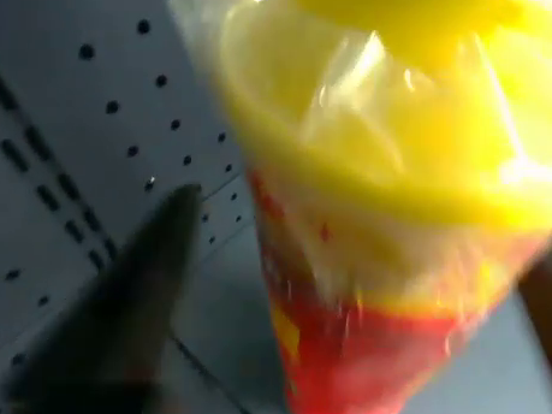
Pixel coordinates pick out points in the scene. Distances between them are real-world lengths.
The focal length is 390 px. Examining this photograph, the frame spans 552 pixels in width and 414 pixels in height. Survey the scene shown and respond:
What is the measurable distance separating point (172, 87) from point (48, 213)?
0.266 feet

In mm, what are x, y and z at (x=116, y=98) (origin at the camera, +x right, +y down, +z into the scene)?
(-70, -48, 181)

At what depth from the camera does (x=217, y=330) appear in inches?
9.84

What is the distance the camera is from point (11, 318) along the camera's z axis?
7.88 inches

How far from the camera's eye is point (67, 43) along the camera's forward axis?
157mm

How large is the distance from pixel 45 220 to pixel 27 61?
7.0 centimetres

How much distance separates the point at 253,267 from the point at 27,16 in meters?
0.185

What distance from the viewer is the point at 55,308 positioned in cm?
21.6

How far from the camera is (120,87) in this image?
18.1 centimetres

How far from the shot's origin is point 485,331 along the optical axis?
23.2 centimetres

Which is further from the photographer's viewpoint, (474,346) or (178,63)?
(474,346)

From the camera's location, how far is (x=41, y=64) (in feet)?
0.506

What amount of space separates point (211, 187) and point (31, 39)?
125mm

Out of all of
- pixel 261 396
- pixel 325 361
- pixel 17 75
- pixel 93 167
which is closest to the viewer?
pixel 325 361

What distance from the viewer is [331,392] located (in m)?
0.132

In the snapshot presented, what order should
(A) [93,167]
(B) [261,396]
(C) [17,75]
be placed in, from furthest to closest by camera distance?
(B) [261,396], (A) [93,167], (C) [17,75]

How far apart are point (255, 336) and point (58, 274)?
0.113 metres

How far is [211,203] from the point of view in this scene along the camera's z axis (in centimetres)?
26.2

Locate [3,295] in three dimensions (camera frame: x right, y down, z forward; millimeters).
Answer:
(-124, 41, 191)

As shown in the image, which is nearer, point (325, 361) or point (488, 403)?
point (325, 361)

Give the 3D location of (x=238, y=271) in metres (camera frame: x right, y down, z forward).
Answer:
(-0.025, 0.045, 0.277)

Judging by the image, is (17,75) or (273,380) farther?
(273,380)

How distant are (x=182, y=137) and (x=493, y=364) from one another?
221 millimetres
